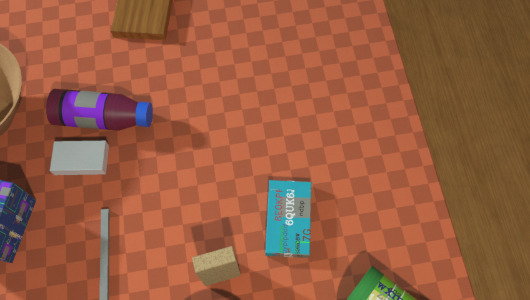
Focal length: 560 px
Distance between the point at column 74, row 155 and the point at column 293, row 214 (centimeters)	27
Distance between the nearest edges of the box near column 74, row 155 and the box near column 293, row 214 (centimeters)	20
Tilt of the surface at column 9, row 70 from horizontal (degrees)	61
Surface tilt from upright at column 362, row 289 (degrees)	83
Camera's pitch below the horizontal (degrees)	67
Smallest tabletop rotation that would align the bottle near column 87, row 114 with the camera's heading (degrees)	82
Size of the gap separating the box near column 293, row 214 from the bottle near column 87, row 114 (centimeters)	16
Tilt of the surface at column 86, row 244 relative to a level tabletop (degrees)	0
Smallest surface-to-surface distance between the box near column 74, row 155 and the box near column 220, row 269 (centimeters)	17
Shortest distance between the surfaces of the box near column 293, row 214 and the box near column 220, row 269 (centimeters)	3
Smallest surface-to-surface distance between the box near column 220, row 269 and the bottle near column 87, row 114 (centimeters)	19
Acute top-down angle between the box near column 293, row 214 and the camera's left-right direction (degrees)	87
